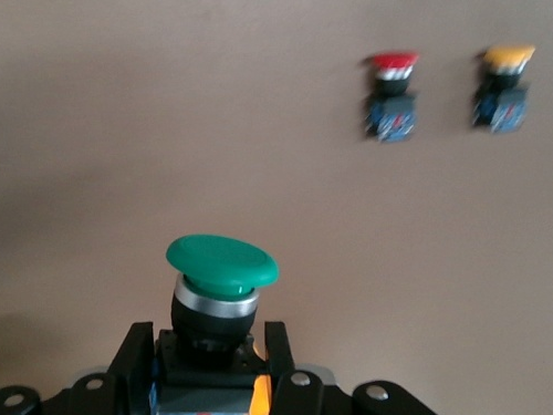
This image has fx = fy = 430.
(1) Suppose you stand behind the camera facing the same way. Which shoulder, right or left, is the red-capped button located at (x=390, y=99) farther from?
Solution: left
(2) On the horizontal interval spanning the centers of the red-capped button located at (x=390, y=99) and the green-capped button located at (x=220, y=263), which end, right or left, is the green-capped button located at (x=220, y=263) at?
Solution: left
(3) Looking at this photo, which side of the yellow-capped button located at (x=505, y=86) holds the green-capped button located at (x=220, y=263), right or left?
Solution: left
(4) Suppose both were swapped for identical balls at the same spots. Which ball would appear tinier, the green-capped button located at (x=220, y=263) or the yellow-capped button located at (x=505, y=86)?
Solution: the yellow-capped button
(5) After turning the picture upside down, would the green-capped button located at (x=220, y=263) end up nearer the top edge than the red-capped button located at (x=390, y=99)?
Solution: yes
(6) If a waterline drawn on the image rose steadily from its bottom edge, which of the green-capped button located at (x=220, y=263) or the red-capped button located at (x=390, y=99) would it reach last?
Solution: the red-capped button
